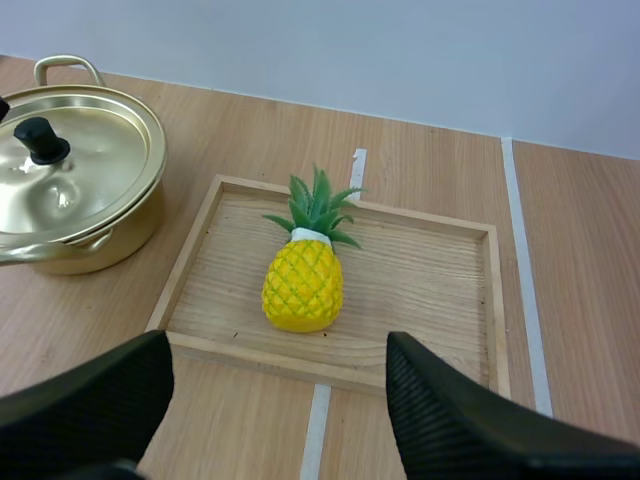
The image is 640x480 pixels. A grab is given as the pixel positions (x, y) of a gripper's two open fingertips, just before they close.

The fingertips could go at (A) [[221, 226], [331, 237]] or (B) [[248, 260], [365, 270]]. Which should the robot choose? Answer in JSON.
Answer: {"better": "B", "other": "slips"}

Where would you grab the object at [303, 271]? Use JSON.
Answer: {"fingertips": [[254, 231], [352, 276]]}

